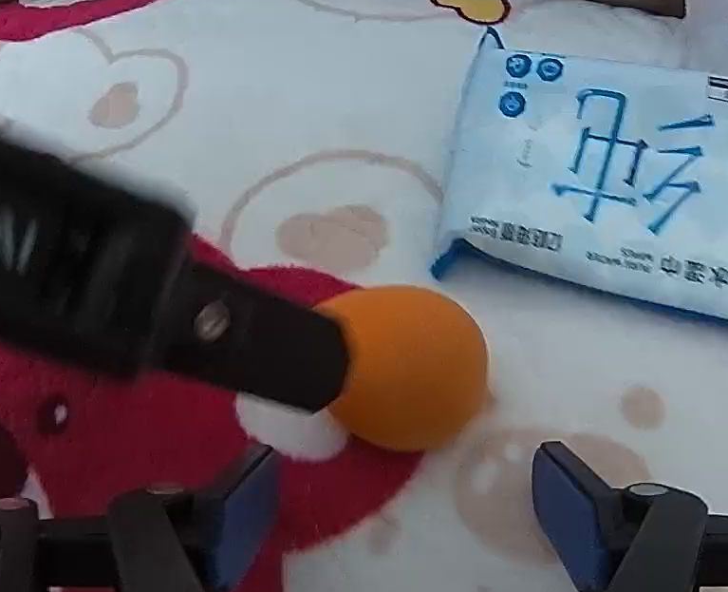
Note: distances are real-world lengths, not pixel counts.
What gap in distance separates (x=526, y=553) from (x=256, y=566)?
62mm

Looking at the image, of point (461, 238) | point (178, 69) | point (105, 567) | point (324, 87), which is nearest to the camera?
point (105, 567)

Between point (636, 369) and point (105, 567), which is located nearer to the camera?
point (105, 567)

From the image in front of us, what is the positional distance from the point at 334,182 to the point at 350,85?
0.06 meters

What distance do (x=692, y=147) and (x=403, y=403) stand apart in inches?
4.26

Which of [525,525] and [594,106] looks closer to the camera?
[525,525]

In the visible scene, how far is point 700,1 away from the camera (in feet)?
0.74

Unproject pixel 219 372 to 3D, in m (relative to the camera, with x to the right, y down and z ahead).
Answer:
(-0.021, 0.011, 0.103)

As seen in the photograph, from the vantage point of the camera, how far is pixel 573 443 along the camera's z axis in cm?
16.5

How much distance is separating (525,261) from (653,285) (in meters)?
0.04

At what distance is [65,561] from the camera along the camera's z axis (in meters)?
0.08

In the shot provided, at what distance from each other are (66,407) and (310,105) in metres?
0.15

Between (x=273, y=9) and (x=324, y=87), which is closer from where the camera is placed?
(x=324, y=87)

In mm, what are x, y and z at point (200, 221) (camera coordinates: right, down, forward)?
(-55, -25, 234)

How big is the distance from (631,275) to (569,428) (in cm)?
4.7

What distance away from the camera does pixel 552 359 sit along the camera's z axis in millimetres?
182

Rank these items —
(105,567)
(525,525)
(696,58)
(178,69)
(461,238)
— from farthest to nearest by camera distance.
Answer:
(178,69) → (696,58) → (461,238) → (525,525) → (105,567)

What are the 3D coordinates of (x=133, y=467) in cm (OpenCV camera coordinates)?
(-6.1, 4.4, 17.4)

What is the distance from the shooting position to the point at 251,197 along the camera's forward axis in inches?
9.40

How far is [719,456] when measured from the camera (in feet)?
0.51

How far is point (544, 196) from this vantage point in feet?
0.64

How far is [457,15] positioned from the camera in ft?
0.97

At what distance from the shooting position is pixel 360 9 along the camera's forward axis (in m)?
0.31
